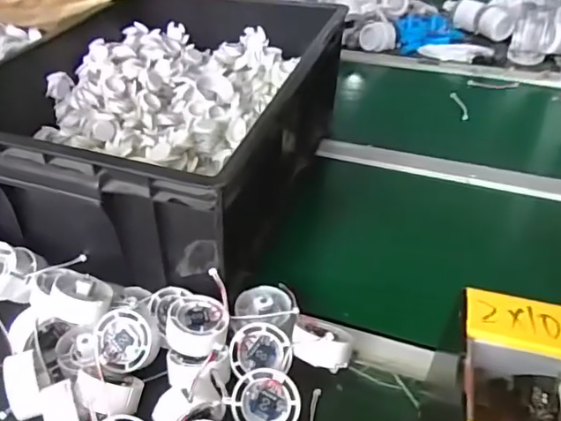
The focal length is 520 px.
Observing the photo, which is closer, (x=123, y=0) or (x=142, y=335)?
(x=142, y=335)

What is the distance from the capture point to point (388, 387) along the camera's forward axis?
457 mm

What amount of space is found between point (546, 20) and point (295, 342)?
822mm

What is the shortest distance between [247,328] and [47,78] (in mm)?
423

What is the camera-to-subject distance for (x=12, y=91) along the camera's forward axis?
58.6cm

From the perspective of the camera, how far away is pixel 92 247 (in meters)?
0.536

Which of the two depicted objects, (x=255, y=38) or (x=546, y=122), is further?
(x=546, y=122)

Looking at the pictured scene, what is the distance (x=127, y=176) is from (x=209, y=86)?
335 mm

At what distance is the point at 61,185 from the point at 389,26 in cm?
77.1

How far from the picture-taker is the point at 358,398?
44.8 cm

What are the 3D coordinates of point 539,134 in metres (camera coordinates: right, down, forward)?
(0.473, -0.139, 1.012)

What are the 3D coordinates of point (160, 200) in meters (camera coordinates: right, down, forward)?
(-0.102, -0.008, 0.432)

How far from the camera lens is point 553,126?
0.995m

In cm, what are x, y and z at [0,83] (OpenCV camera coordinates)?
(-31.7, -14.4, 56.7)

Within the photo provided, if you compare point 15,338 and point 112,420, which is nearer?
point 112,420

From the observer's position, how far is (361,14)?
1.055 metres

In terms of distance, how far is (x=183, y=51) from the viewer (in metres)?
0.787

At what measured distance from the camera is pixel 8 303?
1.677ft

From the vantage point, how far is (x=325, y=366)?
450 mm

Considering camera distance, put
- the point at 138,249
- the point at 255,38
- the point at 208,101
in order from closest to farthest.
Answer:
the point at 138,249
the point at 208,101
the point at 255,38

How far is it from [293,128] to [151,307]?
0.285 m

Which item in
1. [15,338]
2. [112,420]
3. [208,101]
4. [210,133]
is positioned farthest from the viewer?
[208,101]

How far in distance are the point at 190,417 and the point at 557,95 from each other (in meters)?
0.868
